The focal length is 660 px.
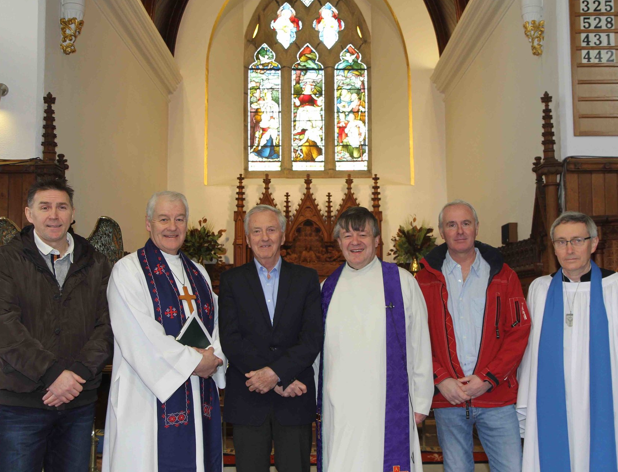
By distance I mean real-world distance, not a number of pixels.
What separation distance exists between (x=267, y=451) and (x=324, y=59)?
920 cm

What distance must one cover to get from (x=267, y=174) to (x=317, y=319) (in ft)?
23.3

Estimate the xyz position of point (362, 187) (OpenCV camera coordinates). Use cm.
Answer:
(84, -77, 1051)

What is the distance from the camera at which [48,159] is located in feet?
18.3

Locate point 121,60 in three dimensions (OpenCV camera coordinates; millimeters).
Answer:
(-2298, -2153, 8201)

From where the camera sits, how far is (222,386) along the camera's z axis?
10.8 feet

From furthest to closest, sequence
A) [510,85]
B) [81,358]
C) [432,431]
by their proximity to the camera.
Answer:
1. [510,85]
2. [432,431]
3. [81,358]

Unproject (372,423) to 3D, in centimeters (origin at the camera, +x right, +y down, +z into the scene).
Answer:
(29, 87, 306)

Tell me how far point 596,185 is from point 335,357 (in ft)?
11.6

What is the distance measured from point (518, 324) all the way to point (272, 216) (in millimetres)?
1257

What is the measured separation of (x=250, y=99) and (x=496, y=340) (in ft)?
28.7

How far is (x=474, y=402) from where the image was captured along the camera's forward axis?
10.0 ft

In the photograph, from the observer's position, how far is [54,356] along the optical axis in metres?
2.82

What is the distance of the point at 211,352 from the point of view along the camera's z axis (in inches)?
120

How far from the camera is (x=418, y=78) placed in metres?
10.7

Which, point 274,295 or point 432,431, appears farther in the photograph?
point 432,431

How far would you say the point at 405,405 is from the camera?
3135 mm

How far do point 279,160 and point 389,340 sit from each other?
807cm

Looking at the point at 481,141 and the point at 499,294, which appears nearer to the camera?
the point at 499,294

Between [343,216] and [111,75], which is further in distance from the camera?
[111,75]

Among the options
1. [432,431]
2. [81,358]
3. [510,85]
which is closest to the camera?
[81,358]

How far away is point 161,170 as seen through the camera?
33.3ft

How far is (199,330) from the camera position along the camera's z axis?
3.14 meters
